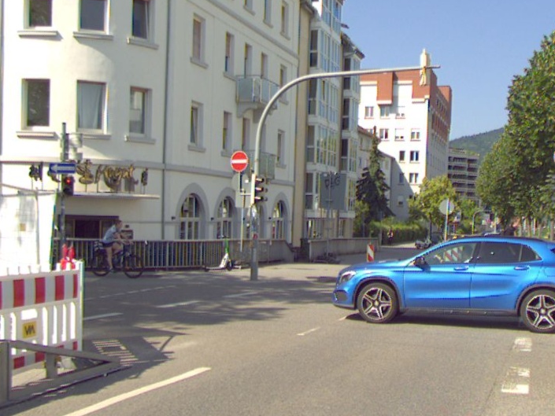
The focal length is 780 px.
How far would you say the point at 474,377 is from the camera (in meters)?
8.17

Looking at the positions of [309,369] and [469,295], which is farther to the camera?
[469,295]

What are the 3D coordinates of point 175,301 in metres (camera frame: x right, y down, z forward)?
(-2.15, 1.90, 16.21)

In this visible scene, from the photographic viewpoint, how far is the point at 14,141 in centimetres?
2759

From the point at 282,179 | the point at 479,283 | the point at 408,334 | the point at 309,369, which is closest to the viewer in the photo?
the point at 309,369

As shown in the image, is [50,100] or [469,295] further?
[50,100]

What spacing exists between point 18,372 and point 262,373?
2.49m

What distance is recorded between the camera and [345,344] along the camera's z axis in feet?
33.9

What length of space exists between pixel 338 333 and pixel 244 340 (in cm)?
175

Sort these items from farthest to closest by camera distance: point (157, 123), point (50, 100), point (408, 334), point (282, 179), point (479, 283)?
point (282, 179)
point (157, 123)
point (50, 100)
point (479, 283)
point (408, 334)

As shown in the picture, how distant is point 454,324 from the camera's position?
42.4ft

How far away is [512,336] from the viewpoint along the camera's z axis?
11.6 m

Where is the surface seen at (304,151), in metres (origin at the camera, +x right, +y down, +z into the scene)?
(1.58, -3.26, 47.19)

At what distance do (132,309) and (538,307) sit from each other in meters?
7.15

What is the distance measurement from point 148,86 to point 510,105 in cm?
1564

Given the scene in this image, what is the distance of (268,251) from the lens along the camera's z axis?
32036 mm

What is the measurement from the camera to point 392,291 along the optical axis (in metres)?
13.3

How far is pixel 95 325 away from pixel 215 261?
596 inches

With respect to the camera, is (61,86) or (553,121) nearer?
(61,86)

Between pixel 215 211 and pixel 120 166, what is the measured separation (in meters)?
7.90

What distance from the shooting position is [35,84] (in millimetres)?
29282

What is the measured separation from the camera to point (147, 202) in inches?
1153

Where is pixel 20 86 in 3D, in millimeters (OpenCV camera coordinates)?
(-9079, -4152, 27583)
